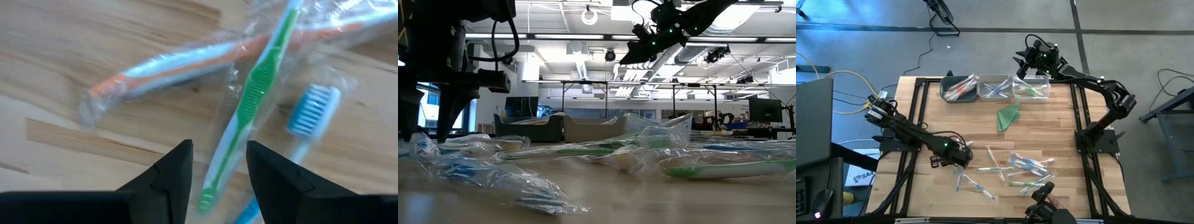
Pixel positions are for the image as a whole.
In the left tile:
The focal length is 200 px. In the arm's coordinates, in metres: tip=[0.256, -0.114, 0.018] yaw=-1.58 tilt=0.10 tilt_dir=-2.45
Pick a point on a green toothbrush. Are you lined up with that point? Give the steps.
Green toothbrush: pixel (256, 93)
Where the gripper would land: (215, 135)
Gap right in the picture ≈ 0.021 m
Gap up in the picture ≈ 0.027 m
Picture right, in the arm's axes = (cos(yaw), sin(yaw)) = (cos(-1.58), sin(-1.58)) = (-0.009, -1.000)
Picture up, in the arm's axes = (-sin(yaw), cos(yaw)) = (1.000, -0.009)
Move = gap right × picture right + gap up × picture up = 0.021 × (-0.009, -1.000) + 0.027 × (1.000, -0.009) = (0.027, -0.021) m
Goal = tip + move = (0.256, -0.114) + (0.027, -0.021) = (0.283, -0.135) m
Length of the move = √(0.027² + (-0.021)²) = 0.034 m
Lined up (within 0.02 m)? 0.034 ≥ 0.02, so no
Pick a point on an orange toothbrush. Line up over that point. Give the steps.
Orange toothbrush: pixel (168, 65)
Where the gripper would land: (215, 135)
Gap right in the picture ≈ -0.026 m
Gap up in the picture ≈ 0.042 m
Picture right, in the arm's axes = (cos(yaw), sin(yaw)) = (cos(-1.58), sin(-1.58)) = (-0.009, -1.000)
Picture up, in the arm's axes = (-sin(yaw), cos(yaw)) = (1.000, -0.009)
Move = gap right × picture right + gap up × picture up = -0.026 × (-0.009, -1.000) + 0.042 × (1.000, -0.009) = (0.042, 0.026) m
Goal = tip + move = (0.256, -0.114) + (0.042, 0.026) = (0.298, -0.088) m
Length of the move = √(0.042² + 0.026²) = 0.049 m
Lined up already (within 0.02 m)? 0.049 ≥ 0.02, so no
